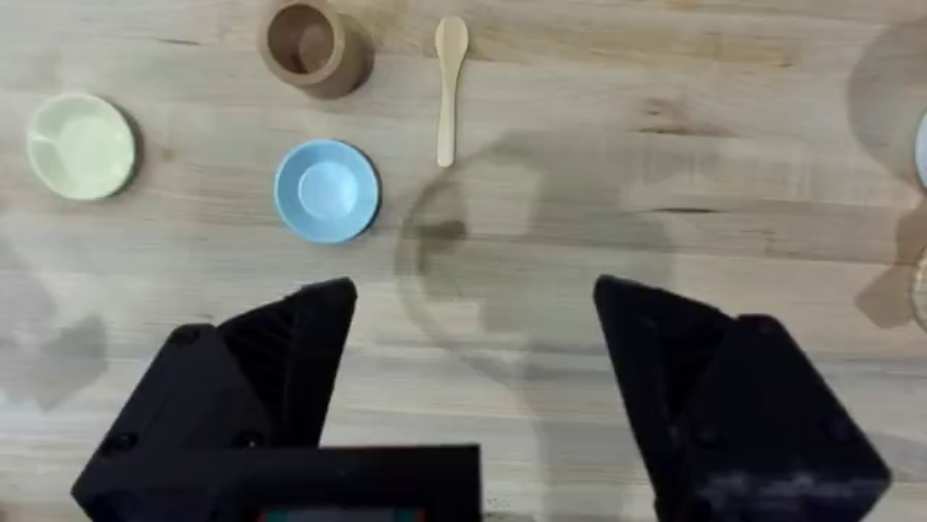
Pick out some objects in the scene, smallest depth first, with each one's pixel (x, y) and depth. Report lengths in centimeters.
1. brown wooden cup: [310, 47], 38.5 cm
2. wooden spoon: [452, 39], 39.3 cm
3. white plate: [83, 148], 40.2 cm
4. blue bowl: [328, 192], 40.8 cm

